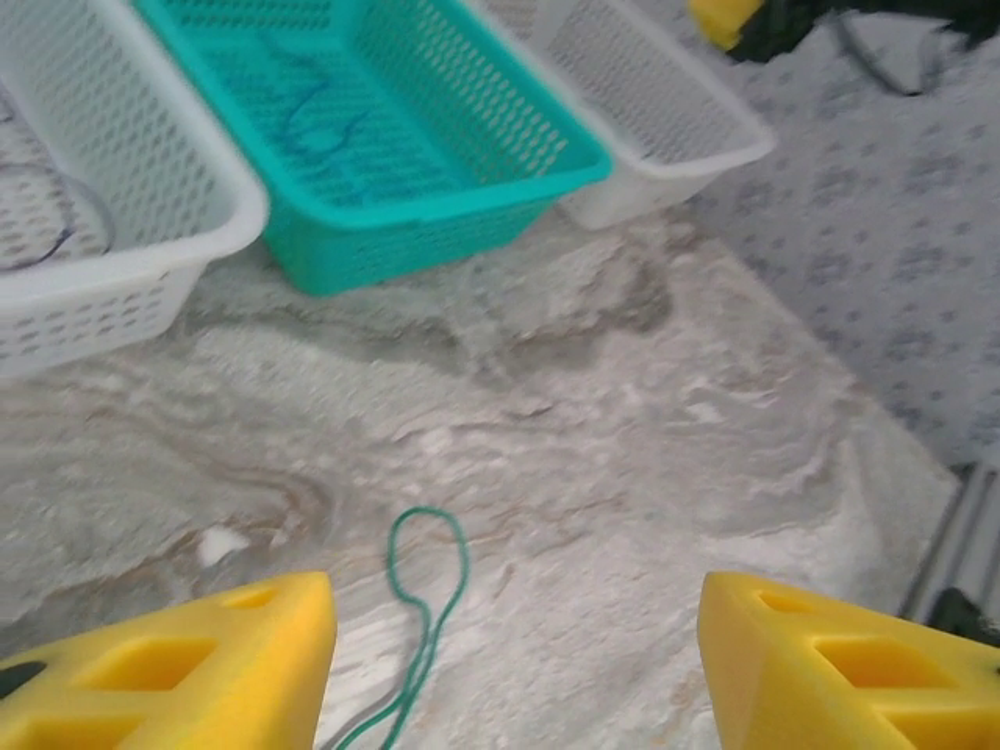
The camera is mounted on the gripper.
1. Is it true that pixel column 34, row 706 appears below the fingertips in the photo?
Yes
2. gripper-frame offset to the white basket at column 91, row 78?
24.2 cm to the left; 7.6 cm up; 31.3 cm forward
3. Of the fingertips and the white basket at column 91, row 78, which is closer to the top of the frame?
The white basket at column 91, row 78
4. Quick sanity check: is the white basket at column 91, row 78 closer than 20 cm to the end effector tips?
No
